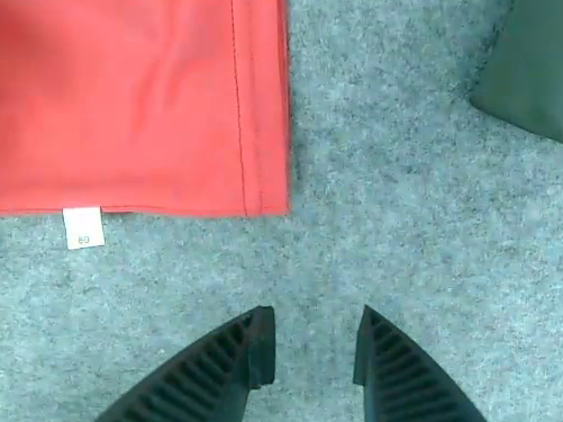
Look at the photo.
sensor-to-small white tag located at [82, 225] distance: 22cm.
